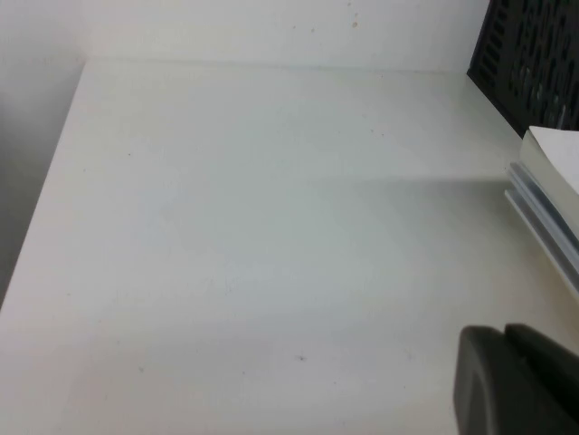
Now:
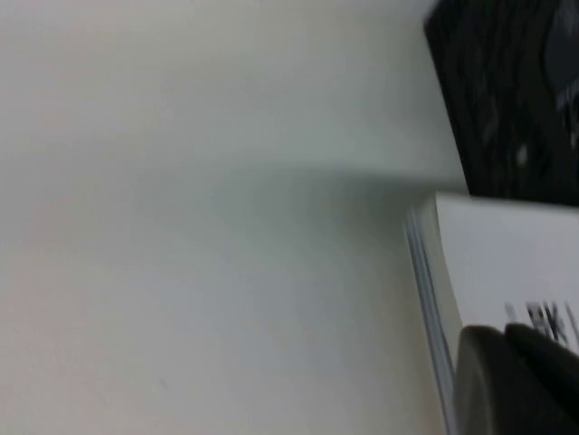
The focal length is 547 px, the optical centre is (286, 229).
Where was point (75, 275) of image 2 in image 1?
[209, 265]
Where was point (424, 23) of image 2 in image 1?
[472, 72]
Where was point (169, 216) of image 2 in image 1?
[284, 219]
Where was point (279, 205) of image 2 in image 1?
[383, 205]
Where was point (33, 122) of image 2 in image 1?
[152, 166]
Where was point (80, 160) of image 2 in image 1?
[197, 187]
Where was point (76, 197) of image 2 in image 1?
[198, 211]
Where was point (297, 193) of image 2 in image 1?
[397, 196]
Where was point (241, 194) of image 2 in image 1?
[345, 200]
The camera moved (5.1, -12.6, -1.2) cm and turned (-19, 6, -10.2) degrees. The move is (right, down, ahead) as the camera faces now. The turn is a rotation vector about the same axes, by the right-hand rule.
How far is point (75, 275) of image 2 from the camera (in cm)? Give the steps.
Same point in image 1: (209, 265)
Lens distortion: small
Corrected for the turn = (209, 265) rotated by (19, -6, 10.2) degrees = (156, 59)
Disparity in y = 59 - 275 = -216 px
Pixels from centre = 59 - 229 = -170 px
Depth = (focal length × move down - pixels from centre × move ahead) / disparity = (547 × (-12.6) - (-170) × (-1.2)) / (-216) = (-6892.2 - 204) / (-216) = -7096.2 / (-216) = 32.9 cm
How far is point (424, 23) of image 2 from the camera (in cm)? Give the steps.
Same point in image 1: (472, 72)
Lens distortion: small
Corrected for the turn = (472, 72) rotated by (19, -6, 10.2) degrees = (478, -105)
Disparity in y = -105 - 23 = -128 px
Pixels from centre = -105 - 229 = -334 px
Depth = (focal length × move down - pixels from centre × move ahead) / disparity = (547 × (-12.6) - (-334) × (-1.2)) / (-128) = (-6892.2 - 400.8) / (-128) = -7293 / (-128) = 57.0 cm
